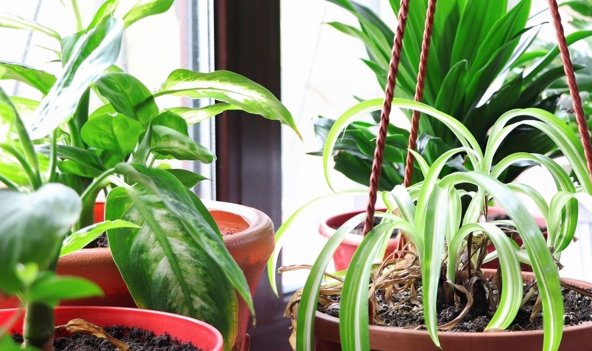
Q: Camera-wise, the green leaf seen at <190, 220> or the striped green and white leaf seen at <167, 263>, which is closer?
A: That's the green leaf.
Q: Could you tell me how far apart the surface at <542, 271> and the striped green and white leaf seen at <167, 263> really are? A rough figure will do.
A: I get 269 millimeters.
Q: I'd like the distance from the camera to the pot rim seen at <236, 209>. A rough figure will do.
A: It's about 783 millimeters away.
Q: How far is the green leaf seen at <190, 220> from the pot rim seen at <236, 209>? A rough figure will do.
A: It comes to 273 millimeters.
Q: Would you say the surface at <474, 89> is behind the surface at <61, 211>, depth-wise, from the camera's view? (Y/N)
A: Y
